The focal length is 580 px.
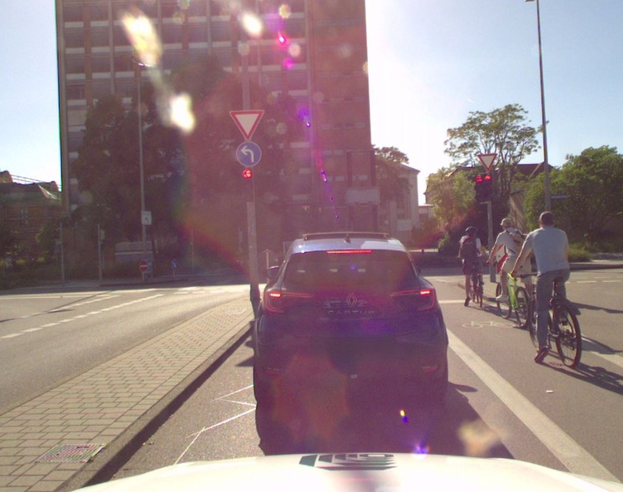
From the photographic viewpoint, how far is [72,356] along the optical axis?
828 cm

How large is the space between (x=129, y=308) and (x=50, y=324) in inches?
104

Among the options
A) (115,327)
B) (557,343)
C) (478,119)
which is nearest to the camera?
(557,343)

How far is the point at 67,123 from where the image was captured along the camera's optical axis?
8087 cm

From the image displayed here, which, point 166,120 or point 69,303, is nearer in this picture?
point 69,303

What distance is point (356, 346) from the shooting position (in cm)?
510

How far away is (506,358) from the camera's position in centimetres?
709

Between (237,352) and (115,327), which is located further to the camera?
(115,327)

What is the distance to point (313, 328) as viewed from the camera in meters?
4.98

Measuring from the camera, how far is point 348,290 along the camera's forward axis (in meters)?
5.00

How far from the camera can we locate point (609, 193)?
131 feet

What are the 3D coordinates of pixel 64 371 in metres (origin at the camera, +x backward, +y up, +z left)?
(-7.23, -1.50, 3.01)

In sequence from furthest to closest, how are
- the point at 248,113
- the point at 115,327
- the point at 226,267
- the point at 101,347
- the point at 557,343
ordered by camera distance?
1. the point at 226,267
2. the point at 248,113
3. the point at 115,327
4. the point at 101,347
5. the point at 557,343

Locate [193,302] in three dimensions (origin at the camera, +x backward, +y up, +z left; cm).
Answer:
(-1579, -149, 317)

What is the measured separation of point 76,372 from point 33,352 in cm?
220

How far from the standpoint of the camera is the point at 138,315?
519 inches

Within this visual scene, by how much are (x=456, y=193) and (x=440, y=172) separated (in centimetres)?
525

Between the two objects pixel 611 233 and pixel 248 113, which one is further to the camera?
pixel 611 233

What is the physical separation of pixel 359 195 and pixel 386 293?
53291 mm

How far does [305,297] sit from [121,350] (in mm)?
3769

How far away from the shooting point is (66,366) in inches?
299

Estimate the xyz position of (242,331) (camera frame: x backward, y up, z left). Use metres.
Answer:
(-9.16, -1.32, 1.06)

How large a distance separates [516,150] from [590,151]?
29.4 meters
